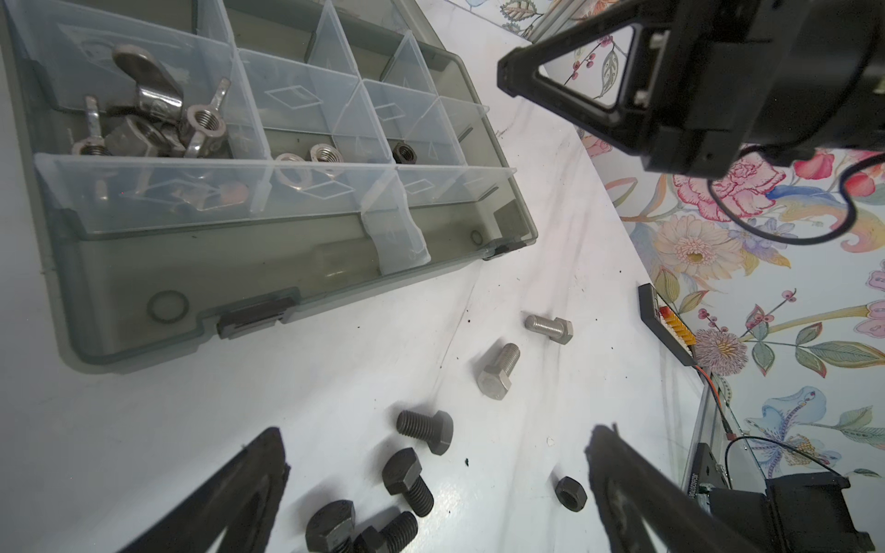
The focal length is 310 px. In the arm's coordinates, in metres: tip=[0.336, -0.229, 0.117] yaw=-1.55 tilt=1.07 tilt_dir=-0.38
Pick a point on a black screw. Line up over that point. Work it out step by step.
Black screw: pixel (431, 429)
Spot straight below the gripper: (320, 445)
Error right in the picture ≈ 0.065 m
Error up in the picture ≈ 0.008 m
Picture right, in the arm's axes = (cos(yaw), sin(yaw)) = (cos(-1.55), sin(-1.55)) = (0.021, -1.000)
Picture up, in the arm's axes = (-sin(yaw), cos(yaw)) = (1.000, 0.021)
Move = error right × picture right + error up × picture up = 0.065 × (0.021, -1.000) + 0.008 × (1.000, 0.021) = (0.009, -0.065) m
New position = tip + move = (0.336, -0.229) + (0.009, -0.065) = (0.345, -0.294) m
Length of the move = √(0.009² + (-0.065)²) = 0.066 m
Lined up before the move (within 0.02 m)? 0.066 ≥ 0.02, so no
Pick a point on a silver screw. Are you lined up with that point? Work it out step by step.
Silver screw: pixel (557, 329)
Spot straight below the gripper: (320, 445)
Error right in the picture ≈ 0.219 m
Error up in the picture ≈ 0.094 m
Picture right, in the arm's axes = (cos(yaw), sin(yaw)) = (cos(-1.55), sin(-1.55)) = (0.021, -1.000)
Picture up, in the arm's axes = (-sin(yaw), cos(yaw)) = (1.000, 0.021)
Move = error right × picture right + error up × picture up = 0.219 × (0.021, -1.000) + 0.094 × (1.000, 0.021) = (0.099, -0.217) m
New position = tip + move = (0.336, -0.229) + (0.099, -0.217) = (0.435, -0.446) m
Length of the move = √(0.099² + (-0.217)²) = 0.239 m
Lined up (within 0.02 m)? 0.239 ≥ 0.02, so no
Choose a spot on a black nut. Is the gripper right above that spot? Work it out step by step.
Black nut: pixel (569, 490)
Spot straight below the gripper: (320, 445)
Error right in the picture ≈ 0.206 m
Error up in the picture ≈ -0.034 m
Picture right, in the arm's axes = (cos(yaw), sin(yaw)) = (cos(-1.55), sin(-1.55)) = (0.021, -1.000)
Picture up, in the arm's axes = (-sin(yaw), cos(yaw)) = (1.000, 0.021)
Move = error right × picture right + error up × picture up = 0.206 × (0.021, -1.000) + (-0.034) × (1.000, 0.021) = (-0.030, -0.207) m
New position = tip + move = (0.336, -0.229) + (-0.030, -0.207) = (0.306, -0.436) m
Length of the move = √((-0.030)² + (-0.207)²) = 0.209 m
Lined up (within 0.02 m)? 0.209 ≥ 0.02, so no
